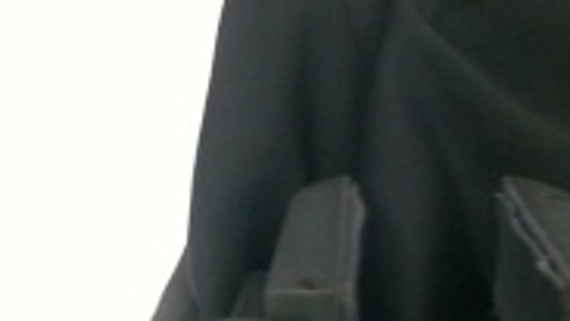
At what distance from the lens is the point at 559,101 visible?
15.9 centimetres

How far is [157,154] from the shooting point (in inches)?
5.25

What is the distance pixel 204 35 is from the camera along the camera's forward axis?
0.157 meters

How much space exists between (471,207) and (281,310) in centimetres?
6.7

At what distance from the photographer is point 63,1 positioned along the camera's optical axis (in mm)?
172

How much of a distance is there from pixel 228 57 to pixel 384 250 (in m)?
0.049

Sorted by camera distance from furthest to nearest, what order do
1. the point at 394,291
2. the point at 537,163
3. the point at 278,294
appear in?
1. the point at 537,163
2. the point at 394,291
3. the point at 278,294

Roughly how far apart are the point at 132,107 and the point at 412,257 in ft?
0.232

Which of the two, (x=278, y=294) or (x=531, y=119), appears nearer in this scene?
(x=278, y=294)

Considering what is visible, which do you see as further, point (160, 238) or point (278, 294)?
point (160, 238)

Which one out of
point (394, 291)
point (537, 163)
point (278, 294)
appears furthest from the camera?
point (537, 163)

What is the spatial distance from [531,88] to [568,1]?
0.027 m

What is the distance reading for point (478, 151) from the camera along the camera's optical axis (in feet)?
0.468

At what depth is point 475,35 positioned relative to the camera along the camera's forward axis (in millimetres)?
165

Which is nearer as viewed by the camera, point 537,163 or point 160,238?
point 160,238

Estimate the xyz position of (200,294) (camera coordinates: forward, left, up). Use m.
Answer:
(0.108, 0.013, -0.021)

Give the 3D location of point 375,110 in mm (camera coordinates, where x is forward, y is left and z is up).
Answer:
(150, -20, 11)

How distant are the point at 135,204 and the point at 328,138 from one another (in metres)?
0.041

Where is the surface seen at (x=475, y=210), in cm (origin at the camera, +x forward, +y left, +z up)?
(12.8, -3.7, -1.0)

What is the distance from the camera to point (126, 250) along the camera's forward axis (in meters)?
0.121

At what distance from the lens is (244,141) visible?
5.12 inches

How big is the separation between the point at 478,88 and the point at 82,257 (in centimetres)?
9.3

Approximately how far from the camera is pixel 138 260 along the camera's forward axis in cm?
11.5
